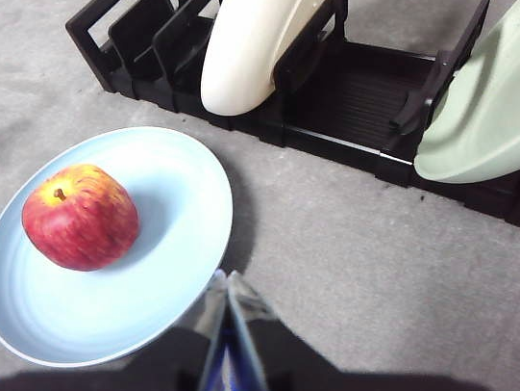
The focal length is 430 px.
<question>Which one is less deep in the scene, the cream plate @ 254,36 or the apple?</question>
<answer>The cream plate</answer>
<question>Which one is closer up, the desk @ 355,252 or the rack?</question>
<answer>The desk</answer>
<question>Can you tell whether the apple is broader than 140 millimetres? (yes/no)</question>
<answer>No</answer>
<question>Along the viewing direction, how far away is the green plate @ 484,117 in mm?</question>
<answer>281 millimetres</answer>
